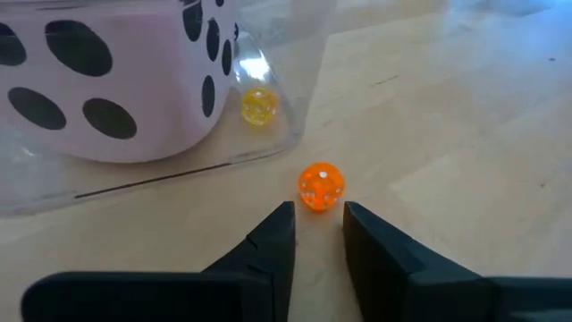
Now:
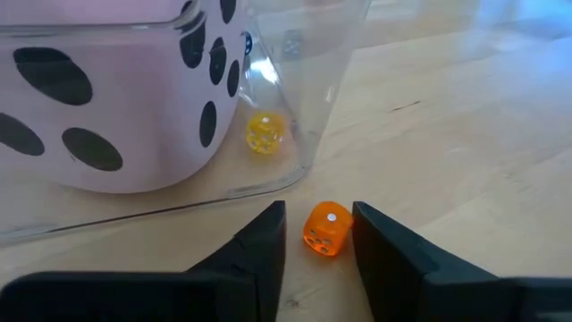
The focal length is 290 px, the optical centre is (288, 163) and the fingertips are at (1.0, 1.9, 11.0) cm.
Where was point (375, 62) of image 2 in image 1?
[355, 43]
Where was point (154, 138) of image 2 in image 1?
[164, 106]
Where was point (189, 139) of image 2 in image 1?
[194, 110]
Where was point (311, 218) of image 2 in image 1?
[304, 175]
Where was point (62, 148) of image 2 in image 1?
[82, 120]
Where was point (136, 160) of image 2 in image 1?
[150, 128]
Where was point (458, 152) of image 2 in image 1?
[432, 118]
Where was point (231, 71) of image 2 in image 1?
[224, 49]
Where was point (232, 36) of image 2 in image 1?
[224, 18]
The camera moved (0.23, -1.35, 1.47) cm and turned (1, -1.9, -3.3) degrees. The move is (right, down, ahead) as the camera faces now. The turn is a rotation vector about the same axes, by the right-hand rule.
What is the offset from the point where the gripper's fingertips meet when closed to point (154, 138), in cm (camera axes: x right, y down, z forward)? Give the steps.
Match in image 1: (164, 106)
Lens distortion: small
Without the rotation = (164, 106) rotated by (-1, 1.9, 3.3) degrees = (179, 105)
Parallax in y = 105 - 138 = -33 px
Pixels from centre = 105 - 163 = -58 px
Depth = (focal length * move down - pixels from centre * move ahead) / parallax = (290 * (-1.35) - (-58) * 1.47) / (-33) = (-391.5 - (-85.26)) / (-33) = -306.24 / (-33) = 9.3 cm
Right of the camera = (x - centre x) * depth / focal length = (154 - 288) * 9.3 / 290 = -4.3 cm
Down from the camera = (y - centre y) * depth / focal length = (138 - 163) * 9.3 / 290 = -0.8 cm
Offset = (right, down, depth) - fingertips = (-4.3, -0.8, 9.3) - (1.0, 1.9, 11.0) = (-5.3, -2.7, -1.7) cm
Between the fingers? no
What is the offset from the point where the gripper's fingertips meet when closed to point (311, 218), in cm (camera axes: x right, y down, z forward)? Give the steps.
Match in image 1: (304, 175)
Lens distortion: small
Without the rotation = (304, 175) rotated by (-1, 1.9, 3.3) degrees = (313, 181)
Parallax in y = 181 - 218 = -37 px
Pixels from centre = 181 - 163 = 18 px
Depth = (focal length * move down - pixels from centre * move ahead) / parallax = (290 * (-1.35) - 18 * 1.47) / (-37) = (-391.5 - 26.46) / (-37) = -417.96 / (-37) = 11.3 cm
Right of the camera = (x - centre x) * depth / focal length = (311 - 288) * 11.3 / 290 = 0.9 cm
Down from the camera = (y - centre y) * depth / focal length = (218 - 163) * 11.3 / 290 = 2.1 cm
Offset = (right, down, depth) - fingertips = (0.9, 2.1, 11.3) - (1.0, 1.9, 11.0) = (-0.1, 0.2, 0.3) cm
Between the fingers? yes
